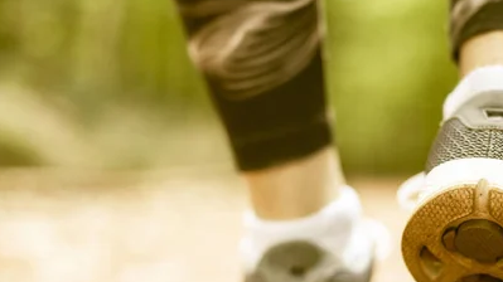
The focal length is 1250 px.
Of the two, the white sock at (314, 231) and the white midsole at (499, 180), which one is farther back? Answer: the white sock
